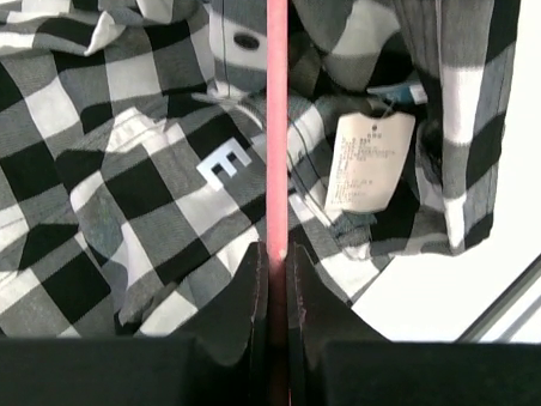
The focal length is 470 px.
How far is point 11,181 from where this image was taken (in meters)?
0.378

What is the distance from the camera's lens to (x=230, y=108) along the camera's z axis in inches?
13.18

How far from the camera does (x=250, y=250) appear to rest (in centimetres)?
13.3

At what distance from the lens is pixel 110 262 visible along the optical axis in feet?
1.156

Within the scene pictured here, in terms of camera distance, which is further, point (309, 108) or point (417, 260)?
point (417, 260)

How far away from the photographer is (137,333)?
32.6cm

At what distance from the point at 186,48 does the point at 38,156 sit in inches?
5.89

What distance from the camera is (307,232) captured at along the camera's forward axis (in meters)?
0.355

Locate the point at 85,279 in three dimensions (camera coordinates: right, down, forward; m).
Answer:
(-0.145, 0.060, 0.372)

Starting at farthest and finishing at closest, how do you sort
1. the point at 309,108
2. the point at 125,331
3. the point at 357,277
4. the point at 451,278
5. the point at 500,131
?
1. the point at 451,278
2. the point at 357,277
3. the point at 125,331
4. the point at 309,108
5. the point at 500,131

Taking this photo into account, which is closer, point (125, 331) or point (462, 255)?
point (125, 331)

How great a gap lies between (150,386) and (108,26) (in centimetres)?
40.2

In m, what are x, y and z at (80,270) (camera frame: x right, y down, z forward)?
(-0.149, 0.053, 0.373)

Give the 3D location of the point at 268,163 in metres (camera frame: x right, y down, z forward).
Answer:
(0.000, -0.012, 0.140)

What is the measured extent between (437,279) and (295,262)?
0.314 meters

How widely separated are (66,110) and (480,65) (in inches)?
12.63

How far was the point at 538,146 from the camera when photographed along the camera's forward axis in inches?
16.79

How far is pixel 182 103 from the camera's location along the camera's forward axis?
0.361 m

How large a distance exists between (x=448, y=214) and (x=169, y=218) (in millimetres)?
193

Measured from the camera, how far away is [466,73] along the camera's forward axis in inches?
7.61

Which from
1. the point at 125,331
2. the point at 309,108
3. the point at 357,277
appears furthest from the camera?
the point at 357,277

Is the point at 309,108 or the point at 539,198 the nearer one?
the point at 309,108

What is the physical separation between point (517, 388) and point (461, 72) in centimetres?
18.7
